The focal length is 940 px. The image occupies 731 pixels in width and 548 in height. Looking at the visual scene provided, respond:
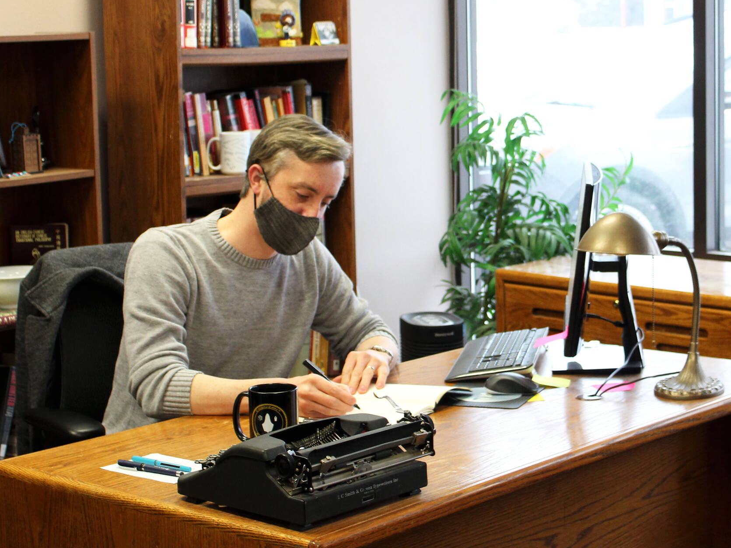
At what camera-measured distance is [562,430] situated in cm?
159

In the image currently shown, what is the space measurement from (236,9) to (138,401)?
5.06 feet

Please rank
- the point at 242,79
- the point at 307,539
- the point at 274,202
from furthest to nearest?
the point at 242,79 → the point at 274,202 → the point at 307,539

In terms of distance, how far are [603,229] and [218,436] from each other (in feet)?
2.58

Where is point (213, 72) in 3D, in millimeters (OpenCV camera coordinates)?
(-531, -704, 3284)

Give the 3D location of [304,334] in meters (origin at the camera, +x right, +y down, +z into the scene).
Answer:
(-0.14, 0.14, 2.21)

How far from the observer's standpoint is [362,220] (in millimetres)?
3936

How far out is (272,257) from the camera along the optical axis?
2138 mm

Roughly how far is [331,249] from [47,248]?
101 centimetres

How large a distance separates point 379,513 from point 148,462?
0.43 metres

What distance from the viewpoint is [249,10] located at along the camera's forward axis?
3.24 meters

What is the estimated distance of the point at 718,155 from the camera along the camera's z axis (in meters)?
3.42

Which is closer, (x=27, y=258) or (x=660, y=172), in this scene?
(x=27, y=258)

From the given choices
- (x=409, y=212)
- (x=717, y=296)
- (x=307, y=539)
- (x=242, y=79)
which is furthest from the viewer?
(x=409, y=212)

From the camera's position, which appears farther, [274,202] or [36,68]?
[36,68]

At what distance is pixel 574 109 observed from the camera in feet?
12.9

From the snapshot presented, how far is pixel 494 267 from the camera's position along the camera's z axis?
362 cm

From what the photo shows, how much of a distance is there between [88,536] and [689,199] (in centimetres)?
278

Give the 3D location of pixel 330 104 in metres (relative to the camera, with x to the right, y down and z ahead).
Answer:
(-0.12, -0.60, 3.33)

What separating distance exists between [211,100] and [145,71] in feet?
1.03

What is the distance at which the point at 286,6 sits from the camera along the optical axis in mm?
3122

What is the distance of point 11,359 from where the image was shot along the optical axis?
2.81 meters
